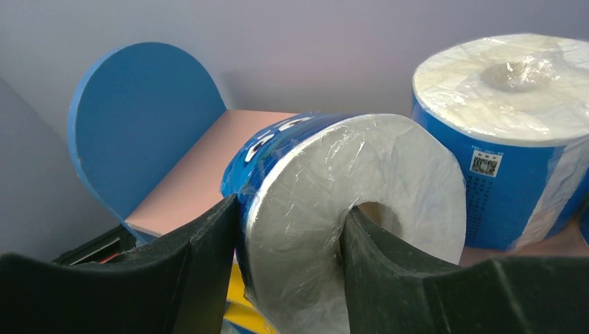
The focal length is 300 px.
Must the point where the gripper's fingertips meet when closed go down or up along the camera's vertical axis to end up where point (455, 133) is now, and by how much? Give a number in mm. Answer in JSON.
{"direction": "up", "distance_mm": 36}

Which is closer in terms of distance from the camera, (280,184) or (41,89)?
(280,184)

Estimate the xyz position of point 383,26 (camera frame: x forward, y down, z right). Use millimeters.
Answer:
(309, -144, 86)

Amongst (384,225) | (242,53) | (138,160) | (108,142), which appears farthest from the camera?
(242,53)

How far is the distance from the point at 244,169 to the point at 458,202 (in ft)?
0.336

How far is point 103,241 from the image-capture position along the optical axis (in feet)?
1.902

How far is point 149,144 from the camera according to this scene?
0.325 m

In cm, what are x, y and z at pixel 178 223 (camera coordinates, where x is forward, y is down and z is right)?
(29.2, 5.6, -11.8)

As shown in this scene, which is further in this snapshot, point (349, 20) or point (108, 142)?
point (349, 20)

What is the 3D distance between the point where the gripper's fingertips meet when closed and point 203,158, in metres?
0.238

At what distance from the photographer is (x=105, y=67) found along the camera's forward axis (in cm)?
27.5

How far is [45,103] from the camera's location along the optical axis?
1.919 ft

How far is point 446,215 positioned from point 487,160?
42 millimetres

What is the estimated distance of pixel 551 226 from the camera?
18.8 centimetres

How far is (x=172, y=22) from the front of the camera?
15.06 inches

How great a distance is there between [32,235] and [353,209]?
771 mm

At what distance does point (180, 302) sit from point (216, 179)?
0.255m

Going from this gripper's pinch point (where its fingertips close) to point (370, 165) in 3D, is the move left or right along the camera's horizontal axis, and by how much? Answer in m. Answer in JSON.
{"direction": "right", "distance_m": 0.034}

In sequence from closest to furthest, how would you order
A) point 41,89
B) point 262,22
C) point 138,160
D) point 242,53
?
point 138,160 → point 262,22 → point 242,53 → point 41,89

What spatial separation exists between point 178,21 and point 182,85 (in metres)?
0.092

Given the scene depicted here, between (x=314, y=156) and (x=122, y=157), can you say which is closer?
(x=314, y=156)

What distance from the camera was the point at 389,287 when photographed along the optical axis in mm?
64

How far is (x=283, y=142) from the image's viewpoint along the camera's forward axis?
0.127m

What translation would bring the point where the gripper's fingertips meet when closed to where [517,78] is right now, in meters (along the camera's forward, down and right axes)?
(0.019, -0.067, 0.129)

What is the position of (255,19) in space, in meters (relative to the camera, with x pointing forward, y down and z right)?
(0.348, -0.170, -0.052)

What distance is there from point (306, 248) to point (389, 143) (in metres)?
0.053

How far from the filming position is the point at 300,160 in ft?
0.360
